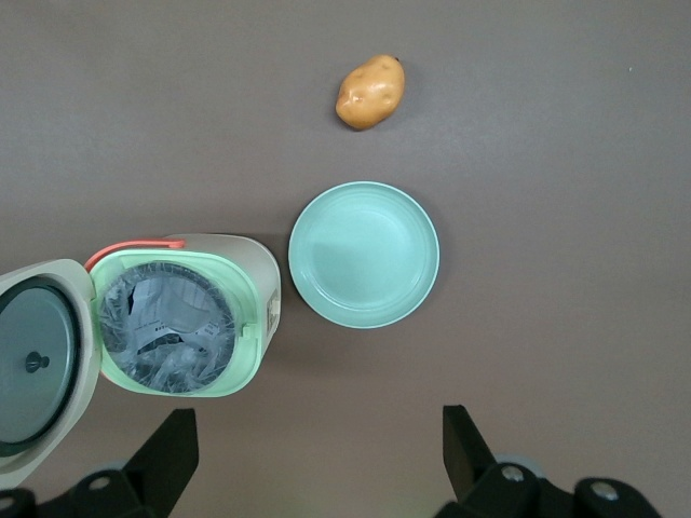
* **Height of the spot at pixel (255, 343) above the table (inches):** 6.7
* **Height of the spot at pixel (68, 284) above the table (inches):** 7.9
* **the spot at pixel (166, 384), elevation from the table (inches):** 7.3
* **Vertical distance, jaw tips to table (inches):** 16.8
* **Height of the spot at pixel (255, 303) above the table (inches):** 6.6
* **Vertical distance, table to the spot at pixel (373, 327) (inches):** 0.9
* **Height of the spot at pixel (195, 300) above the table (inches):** 7.3
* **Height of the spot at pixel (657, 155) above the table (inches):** 0.0
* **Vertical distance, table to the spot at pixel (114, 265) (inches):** 6.7
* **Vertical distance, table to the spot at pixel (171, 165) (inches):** 0.0
